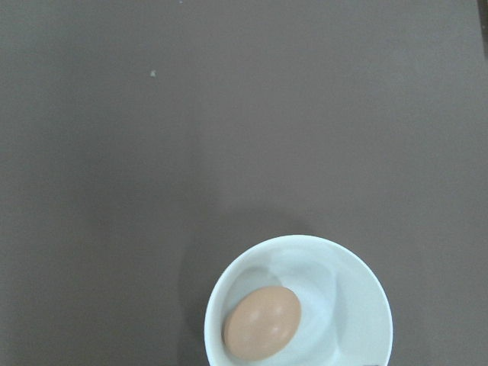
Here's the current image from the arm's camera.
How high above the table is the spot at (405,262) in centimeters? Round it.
0
